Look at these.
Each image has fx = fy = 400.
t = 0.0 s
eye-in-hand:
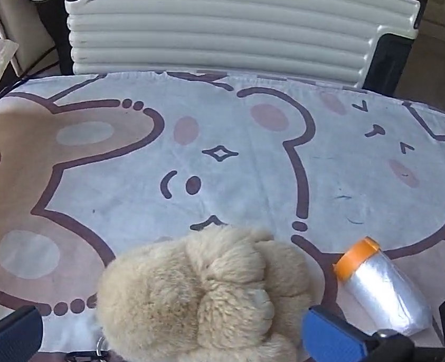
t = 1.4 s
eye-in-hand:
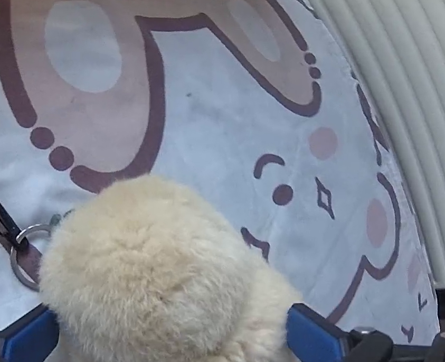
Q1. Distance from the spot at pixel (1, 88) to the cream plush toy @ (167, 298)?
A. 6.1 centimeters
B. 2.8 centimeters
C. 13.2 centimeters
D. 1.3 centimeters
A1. C. 13.2 centimeters

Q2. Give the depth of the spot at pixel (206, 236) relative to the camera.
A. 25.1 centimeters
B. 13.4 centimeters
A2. B. 13.4 centimeters

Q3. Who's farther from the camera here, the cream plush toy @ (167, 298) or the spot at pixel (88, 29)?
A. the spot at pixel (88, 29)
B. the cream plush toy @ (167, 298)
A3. A. the spot at pixel (88, 29)

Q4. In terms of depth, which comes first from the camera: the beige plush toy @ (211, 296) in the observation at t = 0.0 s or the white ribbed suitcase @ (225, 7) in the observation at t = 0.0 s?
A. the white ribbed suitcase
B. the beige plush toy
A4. B. the beige plush toy

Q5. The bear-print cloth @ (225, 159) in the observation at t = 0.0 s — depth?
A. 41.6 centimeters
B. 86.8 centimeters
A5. A. 41.6 centimeters

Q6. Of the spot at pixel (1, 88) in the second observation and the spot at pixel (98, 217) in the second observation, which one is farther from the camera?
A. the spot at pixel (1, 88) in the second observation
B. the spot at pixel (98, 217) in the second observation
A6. A. the spot at pixel (1, 88) in the second observation

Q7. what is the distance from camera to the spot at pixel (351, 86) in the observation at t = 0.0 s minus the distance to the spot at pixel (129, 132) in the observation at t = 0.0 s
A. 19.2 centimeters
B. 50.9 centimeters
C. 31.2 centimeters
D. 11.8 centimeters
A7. D. 11.8 centimeters

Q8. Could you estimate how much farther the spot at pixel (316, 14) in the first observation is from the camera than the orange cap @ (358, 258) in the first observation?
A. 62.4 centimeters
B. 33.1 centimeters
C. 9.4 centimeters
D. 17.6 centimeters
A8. D. 17.6 centimeters

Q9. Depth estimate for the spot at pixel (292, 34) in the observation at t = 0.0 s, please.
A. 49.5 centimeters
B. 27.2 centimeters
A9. A. 49.5 centimeters

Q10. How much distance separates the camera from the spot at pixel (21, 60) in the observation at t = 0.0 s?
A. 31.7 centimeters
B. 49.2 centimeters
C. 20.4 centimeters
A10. B. 49.2 centimeters

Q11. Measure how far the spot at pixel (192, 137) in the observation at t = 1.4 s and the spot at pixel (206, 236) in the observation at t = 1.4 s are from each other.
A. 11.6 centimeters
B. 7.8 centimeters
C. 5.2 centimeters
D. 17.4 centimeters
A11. A. 11.6 centimeters

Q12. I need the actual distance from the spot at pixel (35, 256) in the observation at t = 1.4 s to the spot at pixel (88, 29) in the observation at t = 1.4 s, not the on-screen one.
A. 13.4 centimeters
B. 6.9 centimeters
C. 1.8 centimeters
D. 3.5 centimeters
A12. A. 13.4 centimeters

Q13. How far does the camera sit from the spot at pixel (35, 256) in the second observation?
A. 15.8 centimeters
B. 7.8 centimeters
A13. A. 15.8 centimeters

